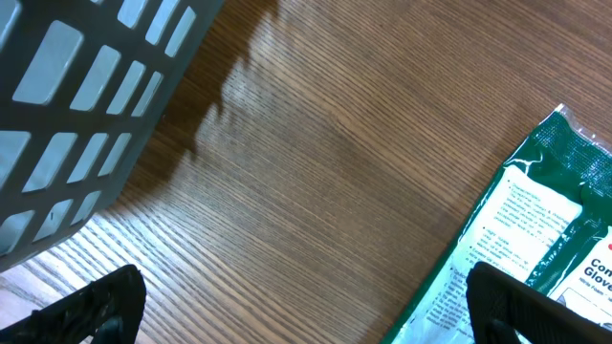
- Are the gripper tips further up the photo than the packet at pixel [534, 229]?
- No
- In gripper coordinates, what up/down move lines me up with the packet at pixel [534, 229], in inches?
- Down by 1.8 in
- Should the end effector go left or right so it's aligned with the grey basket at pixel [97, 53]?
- Left
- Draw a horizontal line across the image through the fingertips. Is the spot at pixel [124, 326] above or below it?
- Below
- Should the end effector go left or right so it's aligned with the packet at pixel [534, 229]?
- Right
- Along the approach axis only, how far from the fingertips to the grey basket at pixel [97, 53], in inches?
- About 2.4 in
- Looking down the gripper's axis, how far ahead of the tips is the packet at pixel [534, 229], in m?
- About 0.089 m
